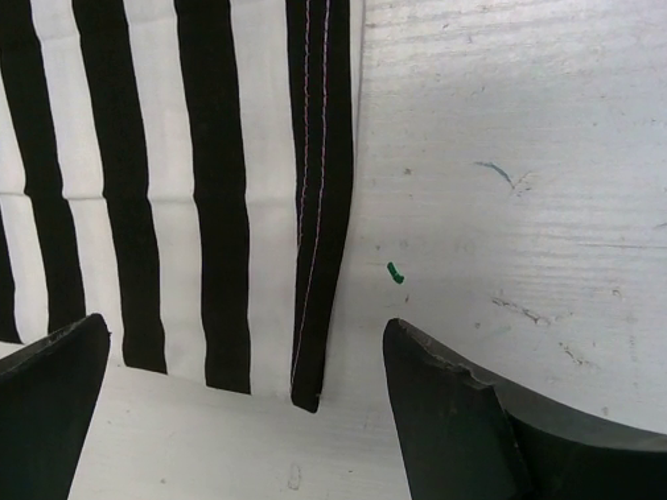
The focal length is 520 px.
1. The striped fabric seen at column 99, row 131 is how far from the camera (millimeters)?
195 mm
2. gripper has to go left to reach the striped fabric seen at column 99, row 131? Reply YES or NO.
YES
